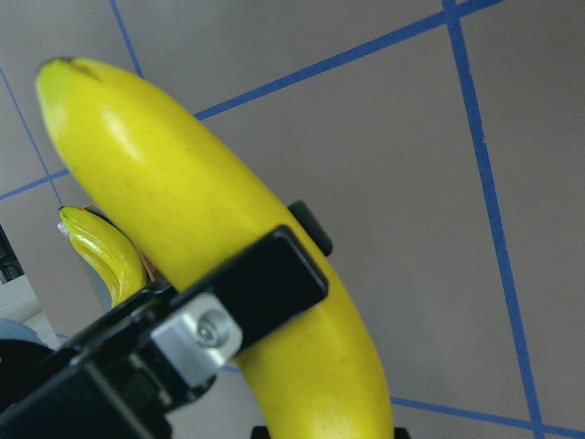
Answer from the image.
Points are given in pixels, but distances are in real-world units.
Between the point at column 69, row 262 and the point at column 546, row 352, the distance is 92 centimetres.
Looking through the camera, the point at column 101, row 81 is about 11 centimetres away.
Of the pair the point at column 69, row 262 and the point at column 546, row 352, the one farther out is the point at column 69, row 262.
